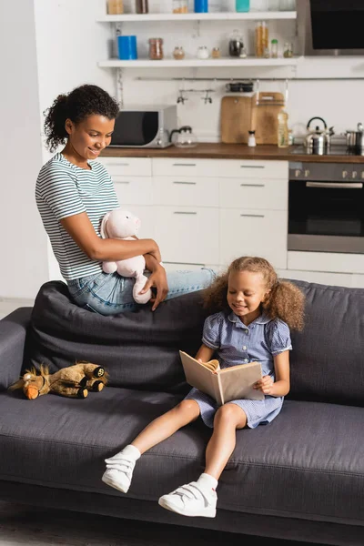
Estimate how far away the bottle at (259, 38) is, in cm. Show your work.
Edges: (258, 23), (259, 57)
True span ≈ 23.3 cm
Span in pixels = √((259 - 258)² + (57 - 23)²) = 34 px
Focal length ≈ 770 px
Distance from the camera = focal length · true span / span in pixels = 770 · 23.3 / 34 = 527.7 cm
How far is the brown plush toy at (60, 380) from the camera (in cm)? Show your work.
Edges: (14, 383), (108, 380)
True span ≈ 33.2 cm
Span in pixels = √((108 - 14)² + (383 - 380)²) = 94 px
Distance from the camera = focal length · true span / span in pixels = 770 · 33.2 / 94 = 272.0 cm
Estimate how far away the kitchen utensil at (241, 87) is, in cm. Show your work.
Edges: (226, 87), (253, 87)
True span ≈ 19.0 cm
Span in pixels = 253 - 226 = 27 px
Distance from the camera = focal length · true span / span in pixels = 770 · 19.0 / 27 = 541.9 cm
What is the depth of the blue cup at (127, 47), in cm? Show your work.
Edges: (127, 35), (127, 60)
True span ≈ 17.5 cm
Span in pixels = 60 - 35 = 25 px
Distance from the camera = focal length · true span / span in pixels = 770 · 17.5 / 25 = 539.0 cm
